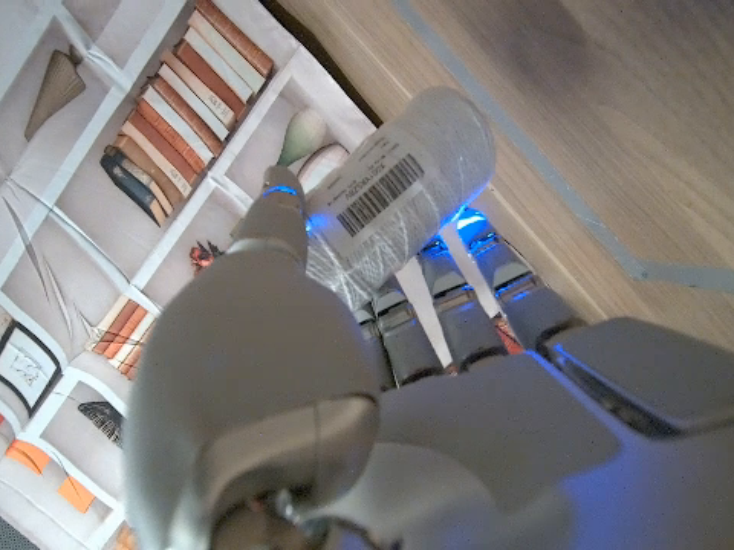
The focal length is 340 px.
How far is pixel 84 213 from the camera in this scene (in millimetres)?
455

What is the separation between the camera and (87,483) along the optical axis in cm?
50.1

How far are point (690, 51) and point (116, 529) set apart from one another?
79.9cm

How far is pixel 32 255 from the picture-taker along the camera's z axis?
1.505ft

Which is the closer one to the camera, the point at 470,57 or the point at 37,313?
the point at 470,57

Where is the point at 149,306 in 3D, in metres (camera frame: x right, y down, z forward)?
(-0.322, 0.043, 0.470)

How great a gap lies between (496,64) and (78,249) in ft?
1.831

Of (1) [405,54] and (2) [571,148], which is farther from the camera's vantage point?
(1) [405,54]

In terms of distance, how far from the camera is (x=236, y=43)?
0.436 meters

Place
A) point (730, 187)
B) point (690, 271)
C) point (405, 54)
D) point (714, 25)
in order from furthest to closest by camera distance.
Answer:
point (405, 54) → point (690, 271) → point (730, 187) → point (714, 25)

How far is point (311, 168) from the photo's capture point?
46.1cm

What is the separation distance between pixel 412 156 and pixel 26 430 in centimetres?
71.0

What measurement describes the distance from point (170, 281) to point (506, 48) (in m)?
0.467

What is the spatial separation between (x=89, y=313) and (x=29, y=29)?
1.205ft

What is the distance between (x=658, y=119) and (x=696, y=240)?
0.075m

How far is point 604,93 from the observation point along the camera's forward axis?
6.83 inches

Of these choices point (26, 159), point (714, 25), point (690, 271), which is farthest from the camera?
point (26, 159)

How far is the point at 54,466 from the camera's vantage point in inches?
19.48

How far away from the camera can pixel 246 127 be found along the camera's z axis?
0.435m

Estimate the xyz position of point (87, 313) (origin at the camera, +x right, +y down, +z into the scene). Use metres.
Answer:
(-0.416, 0.053, 0.466)

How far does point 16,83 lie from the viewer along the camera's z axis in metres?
0.446

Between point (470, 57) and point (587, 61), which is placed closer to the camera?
point (587, 61)

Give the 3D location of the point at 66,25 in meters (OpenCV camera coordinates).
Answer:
(-0.408, -0.311, 0.440)
